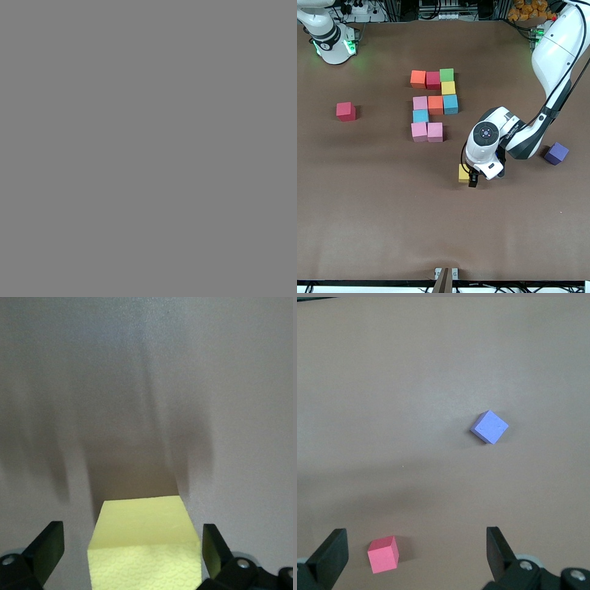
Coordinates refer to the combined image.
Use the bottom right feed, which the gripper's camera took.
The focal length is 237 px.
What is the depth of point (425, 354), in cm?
60.7
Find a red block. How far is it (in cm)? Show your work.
Location: (383, 554)
Opposite edges: (379, 539), (387, 570)
Size in the image = √((387 − 379)² + (570 − 539)²) = 32 px
Actual size ≈ 7.9 cm
Distance from the camera = focal length × actual size ÷ size in the image = 237 × 7.9 ÷ 32 = 58.5 cm
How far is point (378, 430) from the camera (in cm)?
61.6
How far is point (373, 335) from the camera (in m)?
0.60
